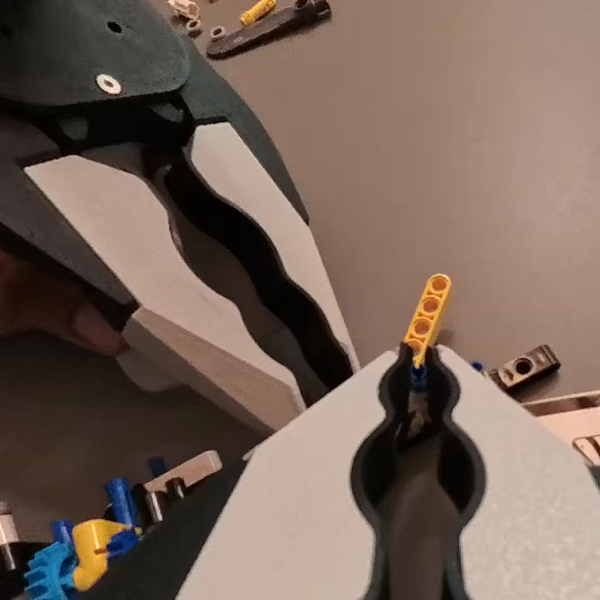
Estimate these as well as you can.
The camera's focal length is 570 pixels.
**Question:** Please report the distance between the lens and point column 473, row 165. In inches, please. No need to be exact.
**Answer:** 9 inches.

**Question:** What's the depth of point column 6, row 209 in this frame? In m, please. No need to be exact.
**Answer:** 0.15 metres.

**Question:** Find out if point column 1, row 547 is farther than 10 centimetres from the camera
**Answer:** Yes.

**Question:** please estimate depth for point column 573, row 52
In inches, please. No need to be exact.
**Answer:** 9 inches.

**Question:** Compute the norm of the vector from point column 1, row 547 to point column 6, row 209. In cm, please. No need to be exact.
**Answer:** 9 centimetres.

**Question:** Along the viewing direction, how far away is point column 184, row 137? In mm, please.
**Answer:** 198 millimetres.

